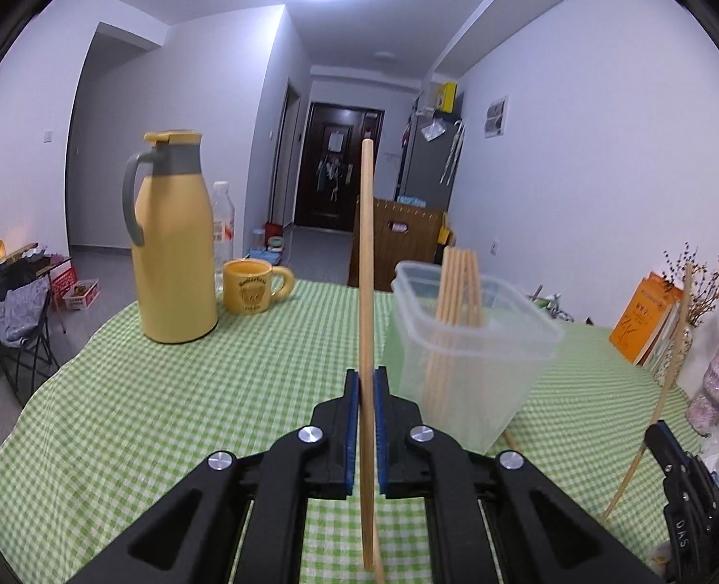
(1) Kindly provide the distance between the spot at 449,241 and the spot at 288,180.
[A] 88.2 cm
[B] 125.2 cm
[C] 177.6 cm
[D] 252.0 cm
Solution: D
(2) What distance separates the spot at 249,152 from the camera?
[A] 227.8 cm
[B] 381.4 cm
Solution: A
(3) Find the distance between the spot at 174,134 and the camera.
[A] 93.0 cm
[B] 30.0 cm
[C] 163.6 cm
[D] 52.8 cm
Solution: B
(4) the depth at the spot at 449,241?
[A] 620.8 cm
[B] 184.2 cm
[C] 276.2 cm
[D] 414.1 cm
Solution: C
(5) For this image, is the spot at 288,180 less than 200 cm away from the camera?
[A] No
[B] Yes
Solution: A
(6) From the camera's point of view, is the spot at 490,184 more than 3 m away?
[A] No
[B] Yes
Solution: A
